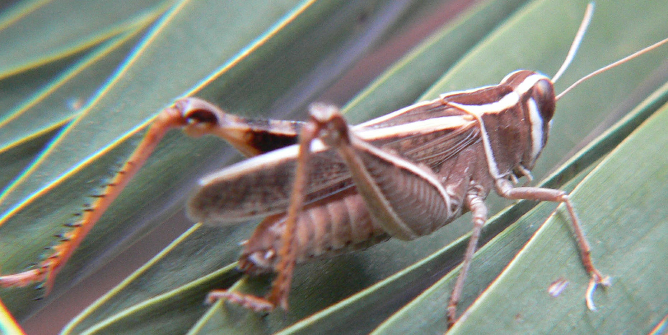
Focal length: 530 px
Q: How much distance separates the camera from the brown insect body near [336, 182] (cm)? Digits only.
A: 6.4
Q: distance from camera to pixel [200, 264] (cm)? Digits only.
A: 6.6
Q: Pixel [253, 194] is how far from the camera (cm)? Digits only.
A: 5.9
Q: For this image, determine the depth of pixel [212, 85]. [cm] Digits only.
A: 7.0
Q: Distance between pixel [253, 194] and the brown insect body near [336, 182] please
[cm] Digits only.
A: 1.1
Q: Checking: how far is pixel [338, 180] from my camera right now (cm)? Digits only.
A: 6.4
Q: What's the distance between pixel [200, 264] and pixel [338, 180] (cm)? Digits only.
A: 2.0
